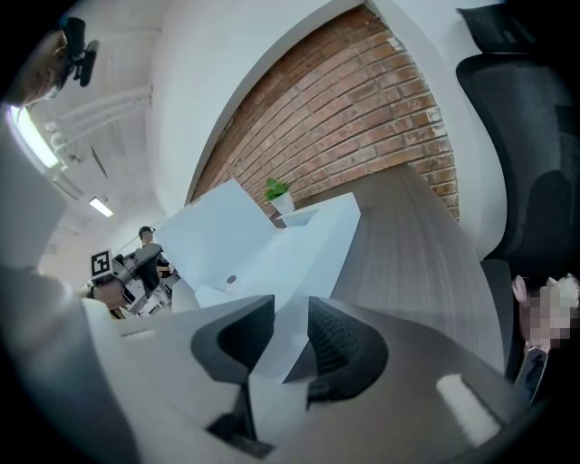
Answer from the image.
<question>From this vantage point, how far off is point (x=290, y=126), in centimeters? Digits only.</question>
<answer>57.8</answer>
<question>From this vantage point, how far off is point (x=401, y=283), in centimeters? Digits only.</question>
<answer>11.9</answer>
<question>From this vantage point, how far off is point (x=314, y=198), in centimeters? Digits only.</question>
<answer>65.3</answer>
<question>From this vantage point, how far off is point (x=316, y=163), in centimeters? Digits only.</question>
<answer>62.9</answer>
<question>From this vantage point, how far off is point (x=314, y=140), in centimeters? Digits only.</question>
<answer>56.9</answer>
<question>From this vantage point, how far off is point (x=206, y=177), in centimeters? Digits only.</question>
<answer>122.6</answer>
